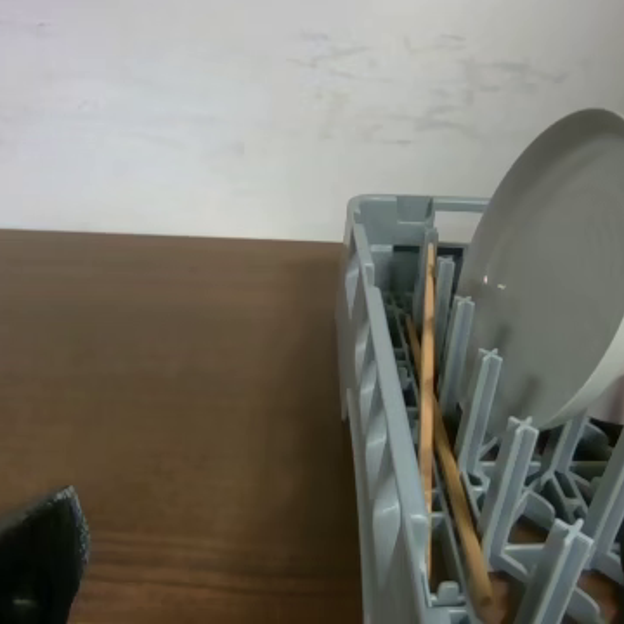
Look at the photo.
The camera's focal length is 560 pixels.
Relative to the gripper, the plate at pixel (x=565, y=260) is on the right.
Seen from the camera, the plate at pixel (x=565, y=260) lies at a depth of 32 centimetres.
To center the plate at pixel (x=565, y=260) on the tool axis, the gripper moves 12 centimetres to the right and 4 centimetres down.
